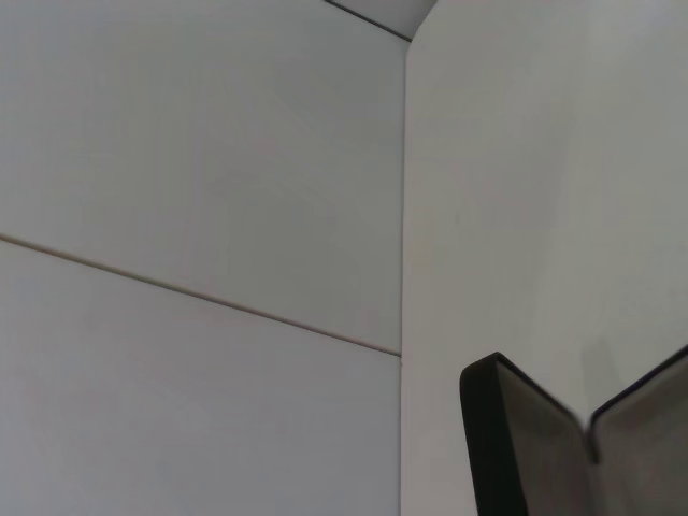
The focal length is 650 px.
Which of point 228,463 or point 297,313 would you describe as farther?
point 297,313

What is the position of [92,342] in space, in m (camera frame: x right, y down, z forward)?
(-0.138, 0.046, 0.373)

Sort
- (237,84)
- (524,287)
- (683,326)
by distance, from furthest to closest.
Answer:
(237,84), (524,287), (683,326)

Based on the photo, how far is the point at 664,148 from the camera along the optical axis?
28.8 centimetres

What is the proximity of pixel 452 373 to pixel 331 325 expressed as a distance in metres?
0.093

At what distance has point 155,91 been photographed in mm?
488

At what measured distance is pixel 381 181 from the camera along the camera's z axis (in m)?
0.536

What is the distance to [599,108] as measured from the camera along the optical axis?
0.340 metres

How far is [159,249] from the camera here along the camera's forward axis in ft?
1.378

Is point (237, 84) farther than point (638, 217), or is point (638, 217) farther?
point (237, 84)

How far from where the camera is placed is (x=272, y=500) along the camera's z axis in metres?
0.370

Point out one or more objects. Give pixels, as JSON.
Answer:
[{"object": "open case", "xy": [506, 450]}]

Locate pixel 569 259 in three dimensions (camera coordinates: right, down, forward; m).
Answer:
(0.114, -0.001, 0.324)

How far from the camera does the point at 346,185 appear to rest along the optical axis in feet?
1.695

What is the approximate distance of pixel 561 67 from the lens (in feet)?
1.263

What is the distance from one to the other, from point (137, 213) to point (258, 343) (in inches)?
4.57

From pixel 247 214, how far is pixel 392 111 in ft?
0.645

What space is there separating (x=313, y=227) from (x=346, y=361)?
0.106m
